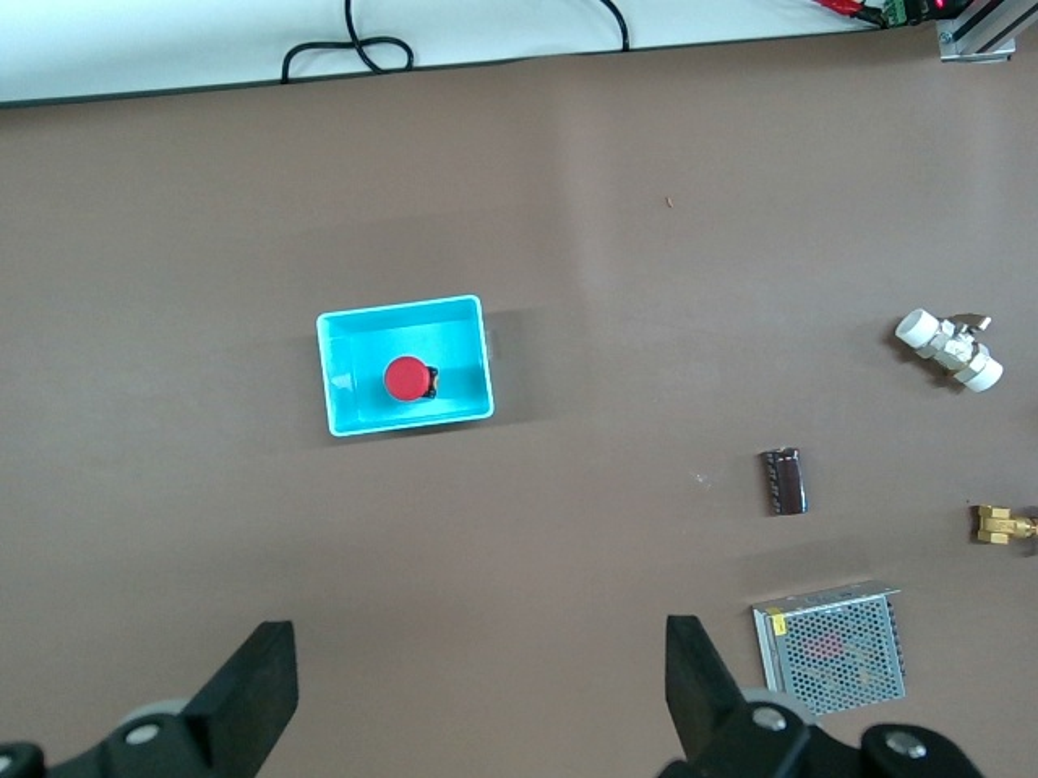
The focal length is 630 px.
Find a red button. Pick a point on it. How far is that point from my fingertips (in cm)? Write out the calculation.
Where the fingertips would meet: pixel (484, 633), depth ≈ 16.4 cm
Red button: pixel (409, 380), depth ≈ 53.6 cm
Ahead = object depth − fingertip depth = 53.6 − 16.4 = 37.2 cm
Right of the fingertips ≈ -8.7 cm
Down from the fingertips ≈ -7.6 cm
Distance = √(ahead² + right² + down²) = √(37.2² + (-8.7)² + (-7.6)²) = 39.0 cm
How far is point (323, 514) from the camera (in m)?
0.611
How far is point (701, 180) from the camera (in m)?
0.625
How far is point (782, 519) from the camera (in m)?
0.616
